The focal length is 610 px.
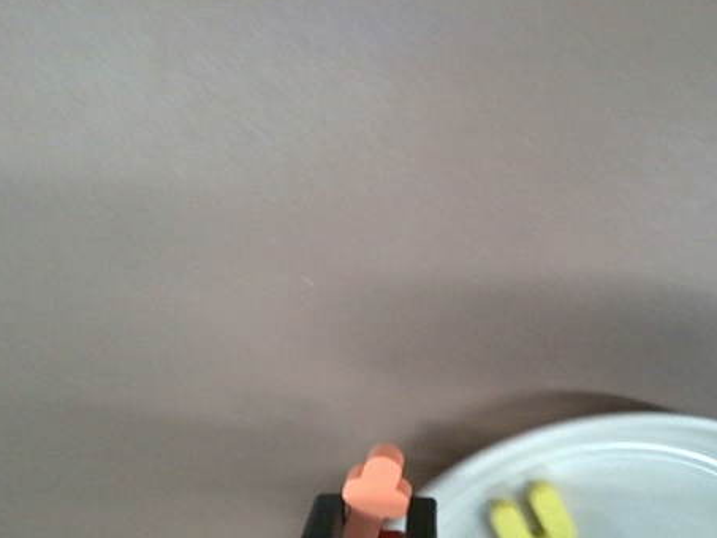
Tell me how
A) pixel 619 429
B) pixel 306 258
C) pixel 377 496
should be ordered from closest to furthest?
pixel 377 496 → pixel 619 429 → pixel 306 258

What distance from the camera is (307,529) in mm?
138

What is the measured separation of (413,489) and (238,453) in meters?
0.061

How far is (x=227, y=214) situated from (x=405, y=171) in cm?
5.8

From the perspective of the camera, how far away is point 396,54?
0.191 m

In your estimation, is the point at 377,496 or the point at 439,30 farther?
the point at 439,30

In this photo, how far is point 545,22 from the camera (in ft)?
0.610

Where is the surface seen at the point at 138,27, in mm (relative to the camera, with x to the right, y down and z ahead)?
(-67, -73, 199)

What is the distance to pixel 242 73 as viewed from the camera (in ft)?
0.646

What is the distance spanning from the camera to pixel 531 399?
19.6 centimetres

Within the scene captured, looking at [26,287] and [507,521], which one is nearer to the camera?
[507,521]

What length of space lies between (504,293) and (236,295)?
0.087 m

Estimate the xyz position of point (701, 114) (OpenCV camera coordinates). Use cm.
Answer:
(10.6, -4.8, 18.3)

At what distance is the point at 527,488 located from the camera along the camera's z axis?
0.191 metres

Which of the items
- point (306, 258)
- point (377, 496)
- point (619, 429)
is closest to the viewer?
point (377, 496)

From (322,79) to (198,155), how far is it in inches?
1.79

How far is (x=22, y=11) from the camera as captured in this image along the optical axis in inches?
7.97

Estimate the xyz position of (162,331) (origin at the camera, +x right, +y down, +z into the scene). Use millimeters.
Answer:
(-64, 21, 208)

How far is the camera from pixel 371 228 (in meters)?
0.197

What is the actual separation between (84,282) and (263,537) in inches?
4.13

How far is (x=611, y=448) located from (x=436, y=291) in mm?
75

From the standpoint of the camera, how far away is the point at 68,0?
201mm
